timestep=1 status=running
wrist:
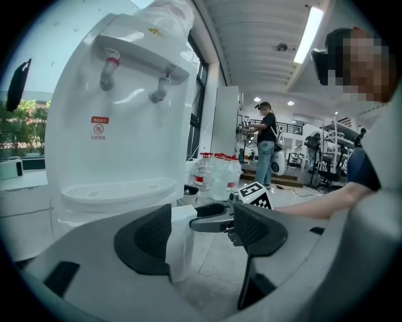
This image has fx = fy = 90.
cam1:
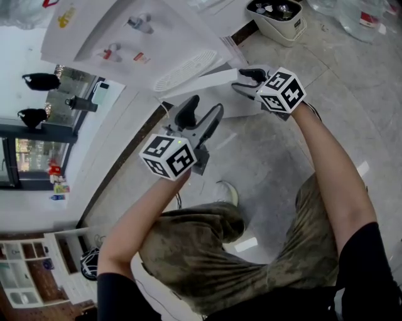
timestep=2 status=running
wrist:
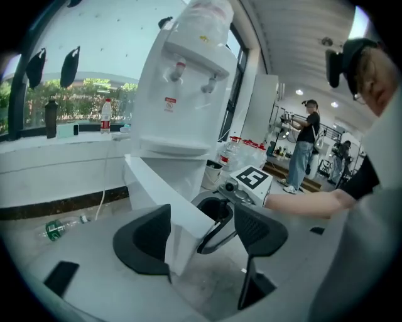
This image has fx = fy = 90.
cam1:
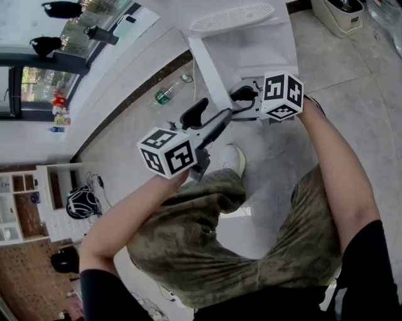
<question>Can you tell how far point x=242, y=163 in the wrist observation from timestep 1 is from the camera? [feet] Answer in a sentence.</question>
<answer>Its depth is about 10.6 ft.</answer>
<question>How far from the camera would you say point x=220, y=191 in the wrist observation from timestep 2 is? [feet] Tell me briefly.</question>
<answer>Somewhere near 0.7 ft.</answer>
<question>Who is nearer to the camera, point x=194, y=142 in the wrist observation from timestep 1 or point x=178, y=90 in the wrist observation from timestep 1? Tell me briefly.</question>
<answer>Looks like point x=178, y=90 in the wrist observation from timestep 1.</answer>
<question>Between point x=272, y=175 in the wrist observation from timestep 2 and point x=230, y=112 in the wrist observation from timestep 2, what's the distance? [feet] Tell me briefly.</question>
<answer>Approximately 5.3 ft.</answer>
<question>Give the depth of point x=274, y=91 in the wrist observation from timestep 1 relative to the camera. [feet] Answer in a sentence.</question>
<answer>I'd say 6.9 ft.</answer>
